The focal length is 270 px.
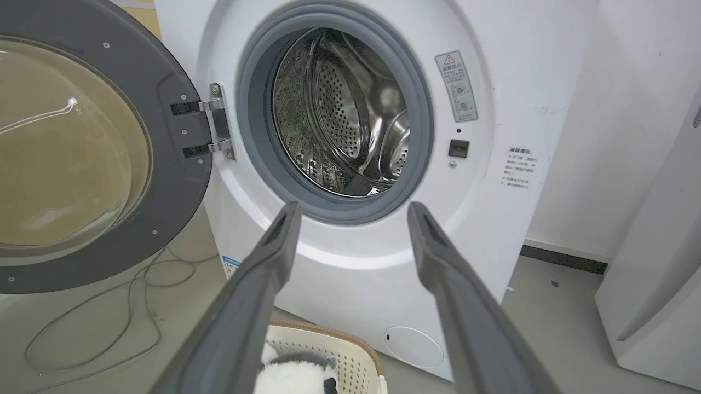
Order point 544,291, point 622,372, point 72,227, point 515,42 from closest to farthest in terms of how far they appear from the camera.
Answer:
point 515,42, point 72,227, point 622,372, point 544,291

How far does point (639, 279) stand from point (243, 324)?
0.77 metres

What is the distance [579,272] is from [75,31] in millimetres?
1221

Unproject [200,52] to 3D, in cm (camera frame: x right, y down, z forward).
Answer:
(-24.4, -23.1, 43.1)

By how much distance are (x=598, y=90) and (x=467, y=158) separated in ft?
1.79

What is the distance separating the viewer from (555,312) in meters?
0.67

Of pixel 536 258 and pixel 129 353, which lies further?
pixel 536 258

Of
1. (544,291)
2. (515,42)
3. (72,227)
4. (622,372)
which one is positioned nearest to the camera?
(515,42)

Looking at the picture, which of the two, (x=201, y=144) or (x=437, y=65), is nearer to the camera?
(x=437, y=65)

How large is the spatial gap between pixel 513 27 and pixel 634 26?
56.6 centimetres

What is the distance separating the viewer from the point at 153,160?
0.43m

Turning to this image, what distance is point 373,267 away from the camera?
0.46m

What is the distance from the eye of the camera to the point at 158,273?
2.646 feet

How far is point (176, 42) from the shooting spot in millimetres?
439

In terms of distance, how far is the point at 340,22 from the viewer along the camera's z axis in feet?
1.08

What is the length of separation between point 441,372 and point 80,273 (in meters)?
0.66

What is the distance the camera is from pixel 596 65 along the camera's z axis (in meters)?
0.59

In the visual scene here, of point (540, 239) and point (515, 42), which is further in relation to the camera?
point (540, 239)

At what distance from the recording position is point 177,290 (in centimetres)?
75.0

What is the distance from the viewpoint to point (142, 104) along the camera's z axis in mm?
393

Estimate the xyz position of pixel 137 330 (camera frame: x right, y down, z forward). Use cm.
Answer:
(-52.1, 33.3, 63.5)

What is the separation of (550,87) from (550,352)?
2.002ft

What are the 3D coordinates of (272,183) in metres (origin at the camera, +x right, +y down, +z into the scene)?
(-0.145, -0.020, 0.502)
